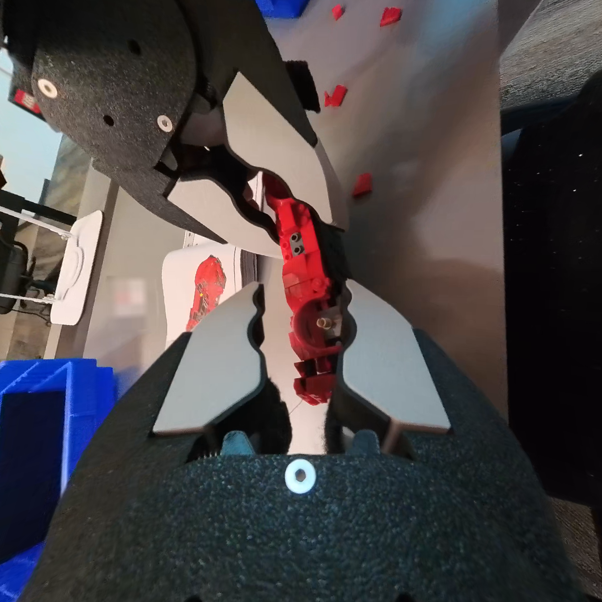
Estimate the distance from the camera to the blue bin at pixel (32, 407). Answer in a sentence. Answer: The estimated depth of the blue bin at pixel (32, 407) from the camera is 35.4 cm.
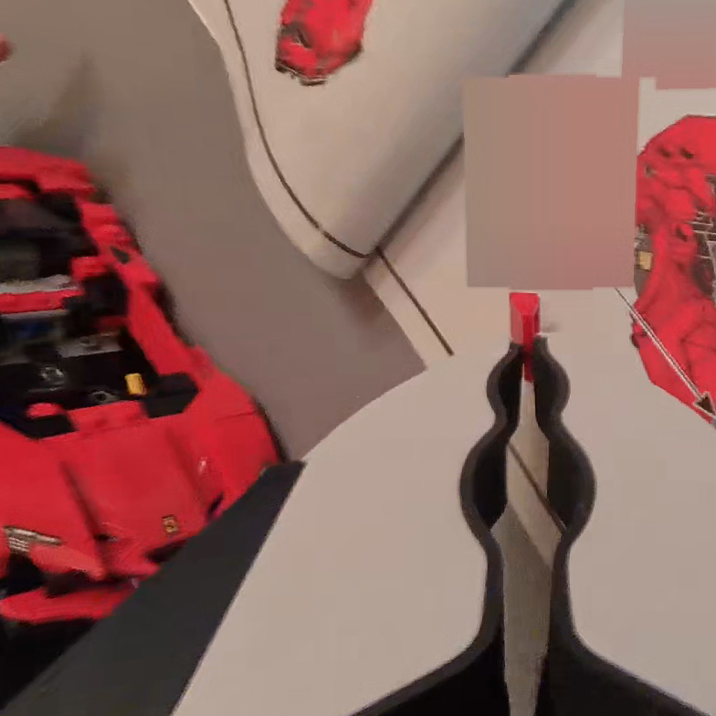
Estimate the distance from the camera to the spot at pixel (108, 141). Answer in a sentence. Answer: The estimated depth of the spot at pixel (108, 141) from the camera is 29.0 cm.
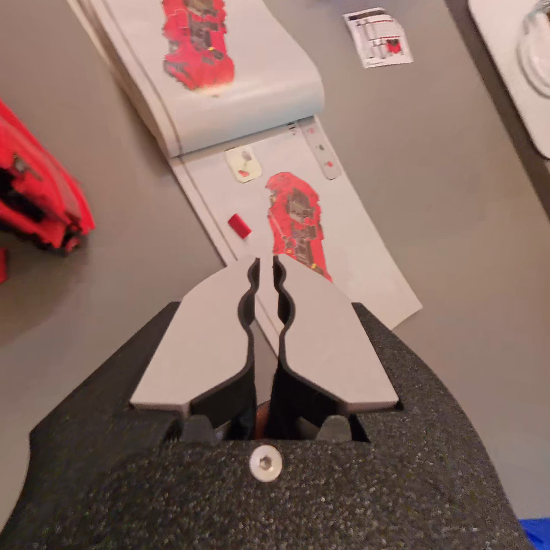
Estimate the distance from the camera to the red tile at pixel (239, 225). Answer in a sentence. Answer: The estimated depth of the red tile at pixel (239, 225) from the camera is 18.0 cm.
